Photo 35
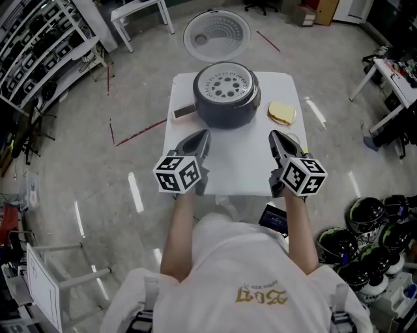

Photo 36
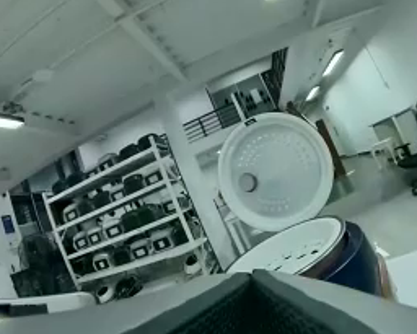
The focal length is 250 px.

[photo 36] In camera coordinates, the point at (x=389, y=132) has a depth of 3.44 m.
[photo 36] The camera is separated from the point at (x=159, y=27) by 2.42 m.
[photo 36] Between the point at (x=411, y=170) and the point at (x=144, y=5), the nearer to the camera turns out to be the point at (x=144, y=5).
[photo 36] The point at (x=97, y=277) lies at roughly 3.27 m from the camera.
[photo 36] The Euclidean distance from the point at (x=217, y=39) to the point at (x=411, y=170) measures 3.25 m.
